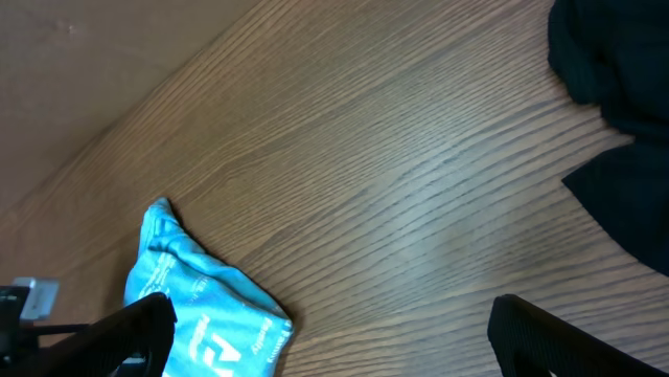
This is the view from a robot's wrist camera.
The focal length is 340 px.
The straight-line distance between the gripper tips and the cloth seen at (233, 328) is 12.3 in.
